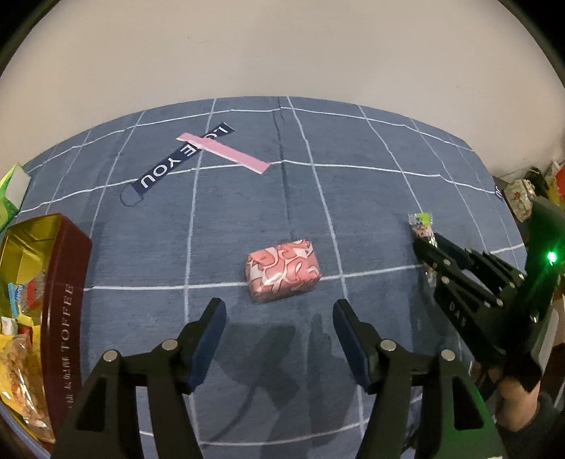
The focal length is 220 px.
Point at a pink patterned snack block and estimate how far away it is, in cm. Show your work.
Pixel: (283, 270)
Edges: (247, 280), (317, 262)
Size in pixels = sqrt((317 - 247)^2 + (280 - 262)^2) = 72 px
True size ≈ 5.1 cm
Depth = focal length * true size / size in pixels = 220 * 5.1 / 72 = 15.6 cm
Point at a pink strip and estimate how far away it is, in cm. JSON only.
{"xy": [226, 153], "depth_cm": 22.2}
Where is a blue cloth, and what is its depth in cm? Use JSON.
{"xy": [371, 212], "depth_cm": 20.3}
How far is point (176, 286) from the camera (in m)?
0.155
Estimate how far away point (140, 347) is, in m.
0.129
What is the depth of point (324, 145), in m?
0.241
